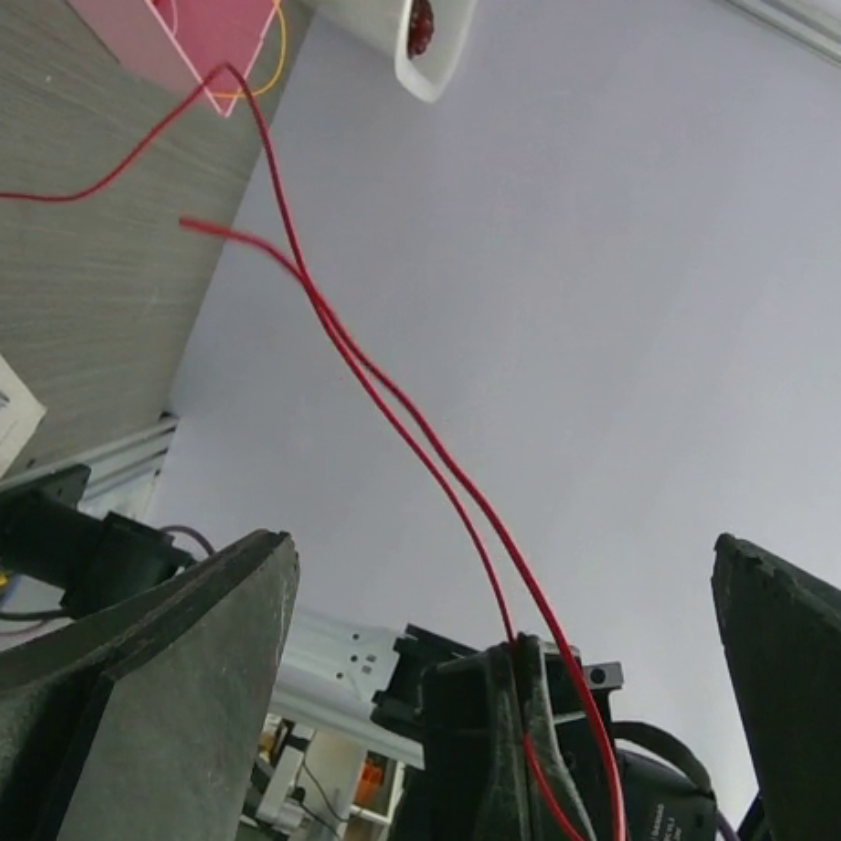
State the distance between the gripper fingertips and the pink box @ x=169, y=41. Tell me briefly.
38.6 centimetres.
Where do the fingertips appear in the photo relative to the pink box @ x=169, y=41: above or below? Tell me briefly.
In the photo, the fingertips are below the pink box @ x=169, y=41.
